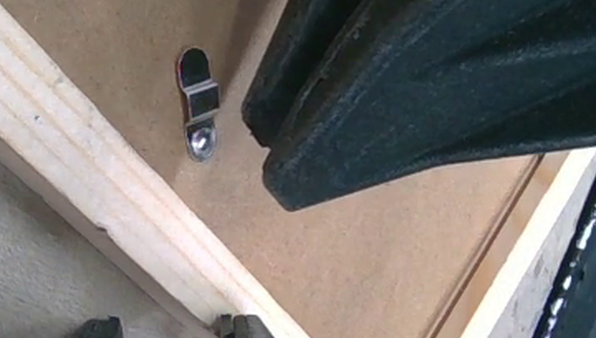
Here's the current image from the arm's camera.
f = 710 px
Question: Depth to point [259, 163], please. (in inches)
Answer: Its depth is about 6.2 in.

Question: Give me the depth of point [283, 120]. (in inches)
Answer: 5.2 in, roughly.

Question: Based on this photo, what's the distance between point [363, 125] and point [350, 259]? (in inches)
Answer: That's roughly 3.3 in.

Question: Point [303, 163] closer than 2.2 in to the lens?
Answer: No.

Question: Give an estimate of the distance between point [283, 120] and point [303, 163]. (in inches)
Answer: Close to 0.8 in.

